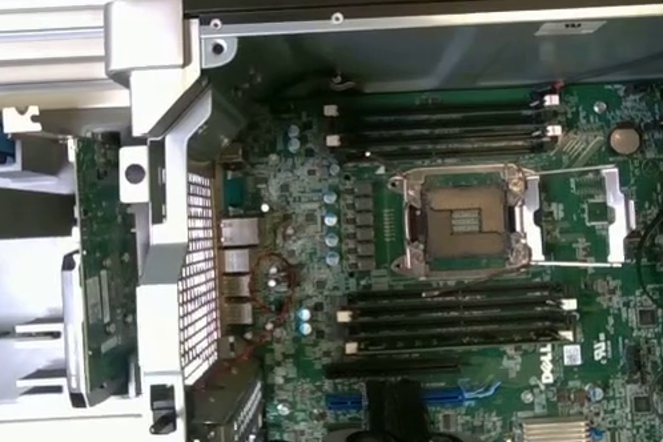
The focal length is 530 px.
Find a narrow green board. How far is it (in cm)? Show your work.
Position in the image: (93, 272)
Edge pixels: (99, 135), (117, 394)
Span in pixels = √((117 - 99)² + (394 - 135)²) = 260 px
Actual span ≈ 16.2 cm
Depth = focal length × actual span / span in pixels = 530 × 16.2 / 260 = 33.0 cm
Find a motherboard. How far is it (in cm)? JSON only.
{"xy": [455, 232], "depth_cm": 35.7}
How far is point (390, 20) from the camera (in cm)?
21.5
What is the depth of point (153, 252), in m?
0.220
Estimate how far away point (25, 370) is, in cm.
36.9
